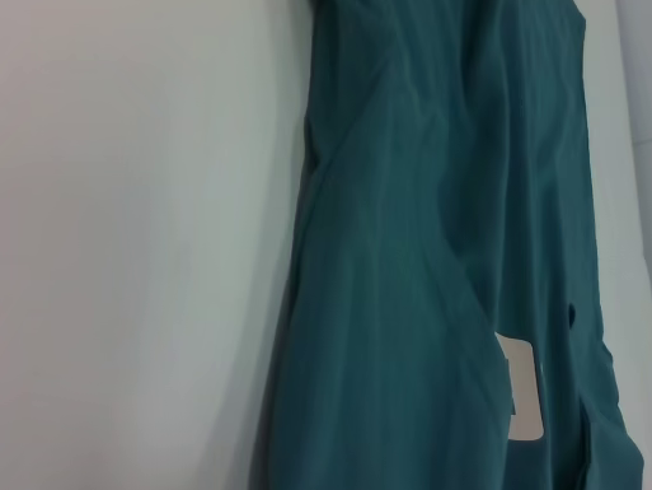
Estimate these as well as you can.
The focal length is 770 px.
(1) Determine the distance from the spot at pixel column 645, row 124 to the spot at pixel column 651, row 31. (in cm)
Solution: 14.8 centimetres
(2) Determine the distance from the spot at pixel column 127, row 4 to the spot at pixel column 45, row 167. (in cm)
Solution: 5.4 centimetres
(3) Determine the distance from the spot at pixel column 303, row 449 to the spot at pixel column 641, row 127. (in cm)
Solution: 99.4 centimetres
(4) Give the depth of the spot at pixel column 303, row 449 relative to the camera. (in cm)
Solution: 20.8 centimetres
(5) At what distance from the camera does the spot at pixel column 474, row 355 appear (cm)?
Solution: 30.9 centimetres
(6) How much more depth does the spot at pixel column 641, row 127 have than the spot at pixel column 45, row 167 (cm)?
Solution: 91.1 centimetres
